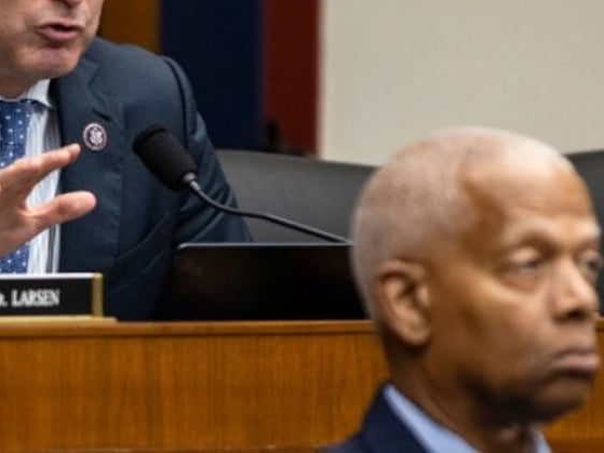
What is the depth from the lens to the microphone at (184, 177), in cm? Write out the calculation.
Edge pixels: (150, 126), (346, 244)
True span across the line of sight ≈ 29.4 cm
Span in the image = sqrt((346 - 150)^2 + (244 - 126)^2) = 229 px
Focal length ≈ 4160 px
Distance = focal length * true span / span in the image = 4160 * 29.4 / 229 = 534.1 cm
